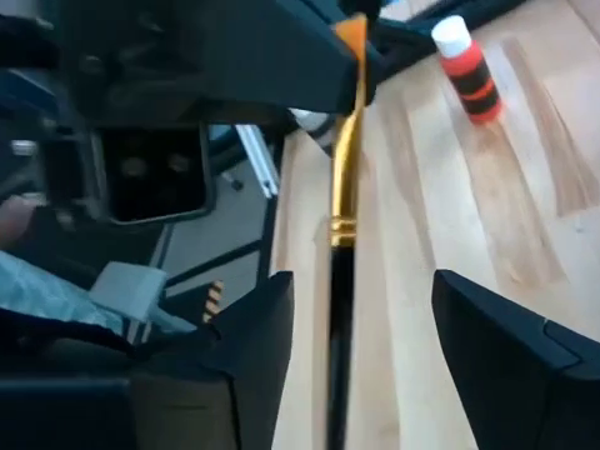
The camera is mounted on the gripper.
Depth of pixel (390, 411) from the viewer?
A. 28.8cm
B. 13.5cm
A
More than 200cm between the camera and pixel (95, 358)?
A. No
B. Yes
A
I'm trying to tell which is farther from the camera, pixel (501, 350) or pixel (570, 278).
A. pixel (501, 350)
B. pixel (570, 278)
B
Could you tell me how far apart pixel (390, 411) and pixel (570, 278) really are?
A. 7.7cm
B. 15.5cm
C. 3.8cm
B
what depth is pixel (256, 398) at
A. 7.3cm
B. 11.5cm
A
